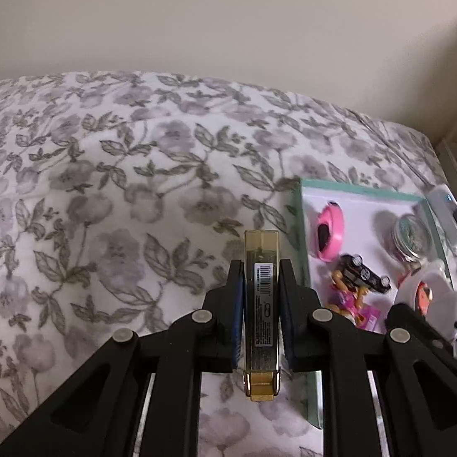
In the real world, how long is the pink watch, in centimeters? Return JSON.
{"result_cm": 6.8}
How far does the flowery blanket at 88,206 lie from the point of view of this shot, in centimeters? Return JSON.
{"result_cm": 27.6}
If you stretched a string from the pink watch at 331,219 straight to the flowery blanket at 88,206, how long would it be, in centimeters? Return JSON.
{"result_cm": 29.7}
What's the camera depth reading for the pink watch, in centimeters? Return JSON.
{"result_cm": 27.3}
